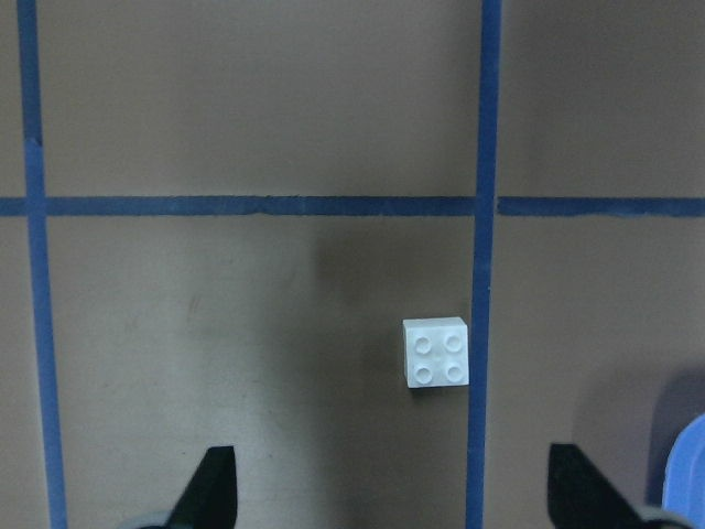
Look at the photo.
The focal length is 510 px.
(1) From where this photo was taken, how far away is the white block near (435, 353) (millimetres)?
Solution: about 244 mm
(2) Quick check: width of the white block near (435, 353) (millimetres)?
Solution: about 30 mm
